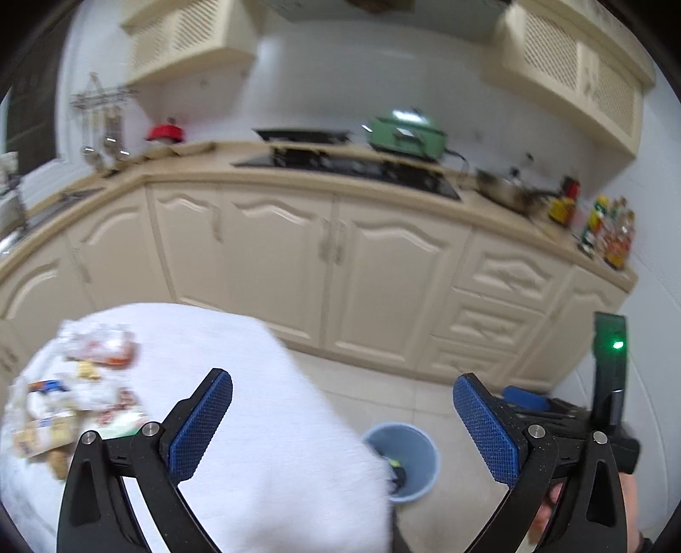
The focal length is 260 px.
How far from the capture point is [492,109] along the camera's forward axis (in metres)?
0.83

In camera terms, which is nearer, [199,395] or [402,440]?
[199,395]

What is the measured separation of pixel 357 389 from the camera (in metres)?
1.06

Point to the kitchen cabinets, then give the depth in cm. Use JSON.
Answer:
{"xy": [340, 263], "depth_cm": 81.7}

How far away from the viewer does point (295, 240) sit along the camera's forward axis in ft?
2.64

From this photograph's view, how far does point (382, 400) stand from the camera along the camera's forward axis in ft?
3.38

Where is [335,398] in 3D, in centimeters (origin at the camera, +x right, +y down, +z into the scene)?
(-3.1, 40.4, 102.2)

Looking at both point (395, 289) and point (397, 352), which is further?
point (397, 352)

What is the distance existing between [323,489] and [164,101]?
1.91 m

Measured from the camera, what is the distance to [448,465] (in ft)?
2.66

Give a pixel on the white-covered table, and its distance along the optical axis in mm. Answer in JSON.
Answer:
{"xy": [239, 383], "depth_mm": 255}

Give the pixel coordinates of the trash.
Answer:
(81, 398)

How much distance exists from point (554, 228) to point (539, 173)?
1.431 ft

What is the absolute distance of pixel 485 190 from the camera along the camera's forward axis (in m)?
0.84

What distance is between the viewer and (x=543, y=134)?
81.2 centimetres

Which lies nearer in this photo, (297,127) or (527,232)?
(527,232)

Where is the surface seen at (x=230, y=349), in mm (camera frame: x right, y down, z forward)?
(-131, 60, 290)

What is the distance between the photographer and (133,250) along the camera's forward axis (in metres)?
0.78

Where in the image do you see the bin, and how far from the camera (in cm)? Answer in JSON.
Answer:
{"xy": [405, 459], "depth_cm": 75.2}

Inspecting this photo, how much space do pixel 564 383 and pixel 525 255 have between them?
76.0 cm

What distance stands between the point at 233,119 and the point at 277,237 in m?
0.87
